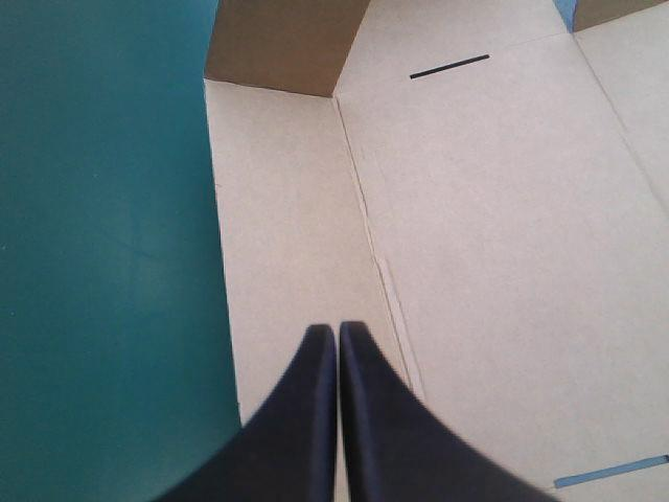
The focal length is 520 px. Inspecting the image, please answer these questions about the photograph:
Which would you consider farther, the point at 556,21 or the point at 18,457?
the point at 556,21

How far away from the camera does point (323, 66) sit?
14.76 inches

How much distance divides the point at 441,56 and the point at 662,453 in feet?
0.961

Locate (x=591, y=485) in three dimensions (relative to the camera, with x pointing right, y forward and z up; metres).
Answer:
(0.134, 0.269, -0.134)

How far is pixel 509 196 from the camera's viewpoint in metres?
0.344

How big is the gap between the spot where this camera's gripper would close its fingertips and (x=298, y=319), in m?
0.167

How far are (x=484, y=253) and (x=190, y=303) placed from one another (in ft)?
0.643

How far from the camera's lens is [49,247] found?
0.384 m

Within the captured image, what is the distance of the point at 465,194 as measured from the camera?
0.350 meters

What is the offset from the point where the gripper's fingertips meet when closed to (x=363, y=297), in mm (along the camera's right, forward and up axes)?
(19, 202, -14)

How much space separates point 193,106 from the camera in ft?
1.378

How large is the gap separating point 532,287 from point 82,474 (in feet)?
0.965

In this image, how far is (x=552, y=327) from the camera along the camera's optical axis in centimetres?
30.5

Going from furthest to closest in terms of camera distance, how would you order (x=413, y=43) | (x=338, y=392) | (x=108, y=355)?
(x=413, y=43), (x=108, y=355), (x=338, y=392)

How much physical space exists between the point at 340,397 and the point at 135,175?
343 mm

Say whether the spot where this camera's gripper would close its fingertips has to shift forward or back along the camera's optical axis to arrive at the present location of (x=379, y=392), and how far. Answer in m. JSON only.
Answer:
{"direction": "back", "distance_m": 0.035}

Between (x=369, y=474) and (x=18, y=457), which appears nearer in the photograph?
(x=369, y=474)

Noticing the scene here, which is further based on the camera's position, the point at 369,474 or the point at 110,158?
the point at 110,158

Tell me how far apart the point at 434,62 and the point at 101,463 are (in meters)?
0.356

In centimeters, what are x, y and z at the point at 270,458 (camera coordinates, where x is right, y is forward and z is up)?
(-0.8, 6.8, -3.0)

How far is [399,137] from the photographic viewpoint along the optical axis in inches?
14.82

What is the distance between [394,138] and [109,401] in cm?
26.0

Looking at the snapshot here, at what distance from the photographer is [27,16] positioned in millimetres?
498

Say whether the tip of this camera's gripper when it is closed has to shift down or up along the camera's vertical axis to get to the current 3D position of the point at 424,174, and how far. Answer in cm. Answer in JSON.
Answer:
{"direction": "up", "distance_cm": 6.7}

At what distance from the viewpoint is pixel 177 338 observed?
0.340 meters

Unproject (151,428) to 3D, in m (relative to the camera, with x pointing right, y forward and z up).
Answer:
(-0.109, 0.318, -0.124)

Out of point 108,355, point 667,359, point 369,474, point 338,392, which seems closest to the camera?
point 369,474
